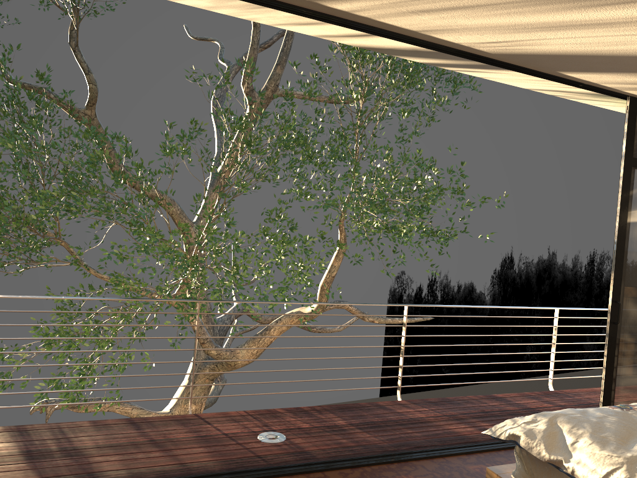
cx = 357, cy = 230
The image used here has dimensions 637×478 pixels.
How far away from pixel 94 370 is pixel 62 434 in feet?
11.5

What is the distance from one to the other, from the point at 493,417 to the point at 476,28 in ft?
9.41

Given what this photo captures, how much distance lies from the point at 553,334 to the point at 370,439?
2453 mm

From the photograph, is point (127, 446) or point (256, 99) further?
point (256, 99)

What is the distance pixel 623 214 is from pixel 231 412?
312 centimetres

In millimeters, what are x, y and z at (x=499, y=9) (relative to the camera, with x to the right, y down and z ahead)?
(612, -950, 2363)

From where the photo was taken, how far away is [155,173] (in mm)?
7325

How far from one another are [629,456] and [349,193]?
20.9 ft

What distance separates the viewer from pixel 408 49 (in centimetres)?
361

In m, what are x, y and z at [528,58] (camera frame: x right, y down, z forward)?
(1.02, -1.02, 3.26)

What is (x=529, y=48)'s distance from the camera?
3.00 m

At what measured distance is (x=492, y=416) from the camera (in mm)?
4217

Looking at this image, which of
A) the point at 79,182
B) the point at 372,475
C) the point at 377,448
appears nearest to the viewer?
the point at 372,475

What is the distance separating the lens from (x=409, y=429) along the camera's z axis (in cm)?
378

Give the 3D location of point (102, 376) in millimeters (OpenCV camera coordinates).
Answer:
(-1637, 938, 3532)

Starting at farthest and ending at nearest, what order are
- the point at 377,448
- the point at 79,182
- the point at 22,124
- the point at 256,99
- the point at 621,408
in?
the point at 256,99 → the point at 22,124 → the point at 79,182 → the point at 377,448 → the point at 621,408

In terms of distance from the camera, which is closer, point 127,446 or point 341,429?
point 127,446

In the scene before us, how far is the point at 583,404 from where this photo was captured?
4765 millimetres

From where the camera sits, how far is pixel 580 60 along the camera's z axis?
10.1 feet

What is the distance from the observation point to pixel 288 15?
10.4 ft

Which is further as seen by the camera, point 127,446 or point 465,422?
point 465,422

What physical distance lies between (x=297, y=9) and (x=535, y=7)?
1.25 metres

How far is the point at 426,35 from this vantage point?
308cm
